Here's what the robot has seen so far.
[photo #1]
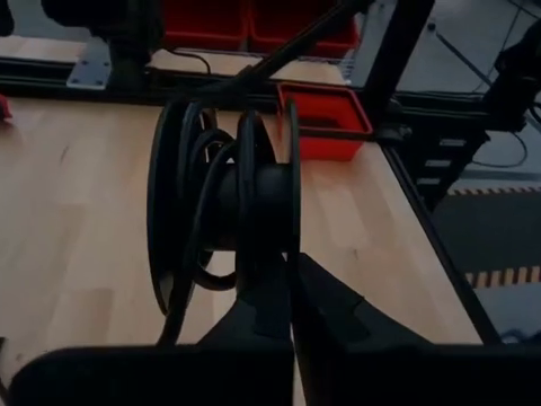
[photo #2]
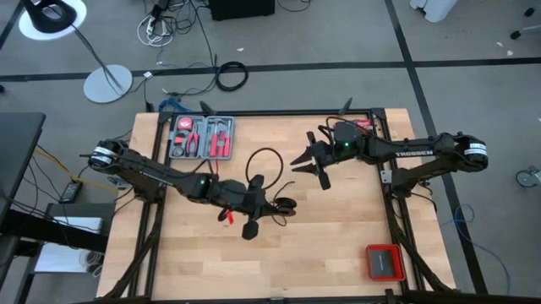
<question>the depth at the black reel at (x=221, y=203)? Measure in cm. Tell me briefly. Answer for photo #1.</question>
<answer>Maybe 11.1 centimeters.</answer>
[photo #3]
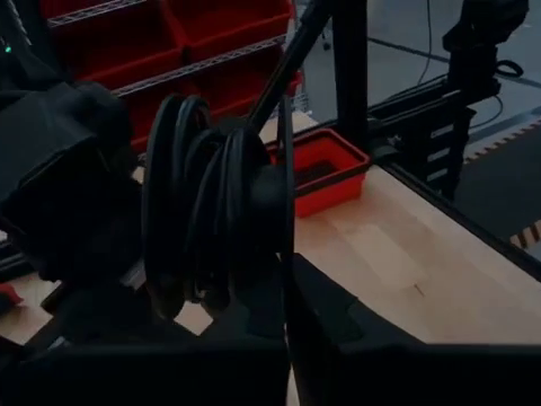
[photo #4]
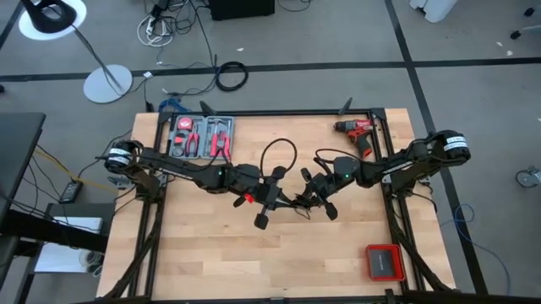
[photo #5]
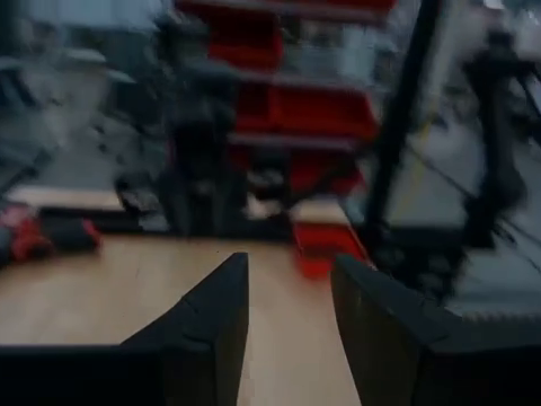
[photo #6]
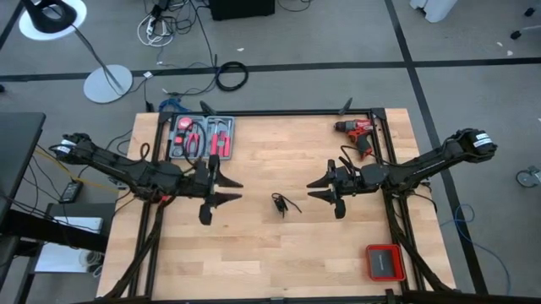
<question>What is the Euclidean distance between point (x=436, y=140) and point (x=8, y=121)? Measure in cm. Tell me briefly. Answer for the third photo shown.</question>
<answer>approx 61.3 centimeters</answer>
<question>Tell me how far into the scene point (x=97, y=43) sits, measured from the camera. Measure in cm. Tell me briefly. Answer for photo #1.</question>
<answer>Depth: 55.6 centimeters.</answer>
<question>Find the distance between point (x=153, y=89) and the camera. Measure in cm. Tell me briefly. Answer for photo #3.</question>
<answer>Maybe 169.0 centimeters.</answer>
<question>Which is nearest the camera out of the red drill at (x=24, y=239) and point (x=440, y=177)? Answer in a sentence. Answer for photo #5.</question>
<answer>It looks like the red drill at (x=24, y=239) is nearer.</answer>
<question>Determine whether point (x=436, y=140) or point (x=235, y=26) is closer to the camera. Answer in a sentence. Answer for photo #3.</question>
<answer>That would be point (x=436, y=140).</answer>
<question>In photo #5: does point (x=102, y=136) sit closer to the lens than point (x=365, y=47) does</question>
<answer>nope</answer>
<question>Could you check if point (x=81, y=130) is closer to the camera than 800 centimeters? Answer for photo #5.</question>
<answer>yep</answer>
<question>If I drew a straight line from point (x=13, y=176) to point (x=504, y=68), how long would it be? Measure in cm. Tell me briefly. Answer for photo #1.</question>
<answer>71.5 centimeters</answer>
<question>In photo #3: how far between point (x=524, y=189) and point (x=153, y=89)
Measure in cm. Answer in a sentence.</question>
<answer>That's roughly 166.5 centimeters.</answer>
